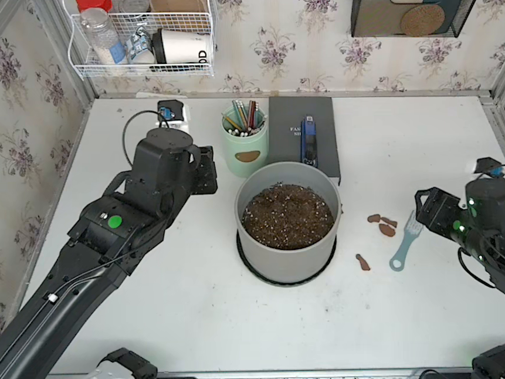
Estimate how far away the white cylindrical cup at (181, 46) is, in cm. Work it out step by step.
Actual size ≈ 13.7 cm
Endpoints: (149, 46), (213, 46)
Apparent size = 213 − 149 = 64 px
Focal length ≈ 430 px
Depth = focal length × actual size ÷ apparent size = 430 × 13.7 ÷ 64 = 92.0 cm
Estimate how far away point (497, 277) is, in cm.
55.3
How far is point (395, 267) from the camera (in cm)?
90.4
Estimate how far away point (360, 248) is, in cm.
93.2
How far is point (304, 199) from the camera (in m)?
0.90
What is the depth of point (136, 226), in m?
0.47
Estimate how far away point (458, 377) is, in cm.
76.5
